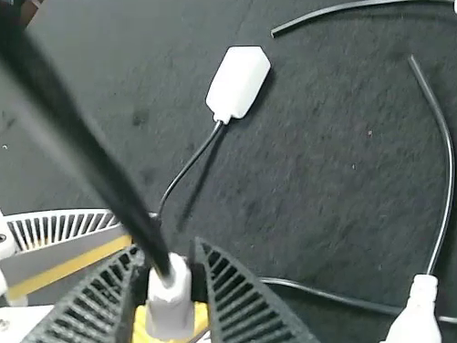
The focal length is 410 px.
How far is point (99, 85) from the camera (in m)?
0.436
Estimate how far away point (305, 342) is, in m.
0.089
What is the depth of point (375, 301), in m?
0.197
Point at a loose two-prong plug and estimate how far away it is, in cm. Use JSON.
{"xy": [414, 333], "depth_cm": 17.4}
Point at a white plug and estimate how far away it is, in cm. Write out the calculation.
Position in the image: (169, 302)
Edge pixels: (147, 297), (190, 296)
Apparent size = sqrt((190 - 147)**2 + (297 - 296)**2) = 43 px
Actual size ~ 1.3 cm
Depth = focal length * actual size / apparent size = 410 * 1.3 / 43 = 12.4 cm
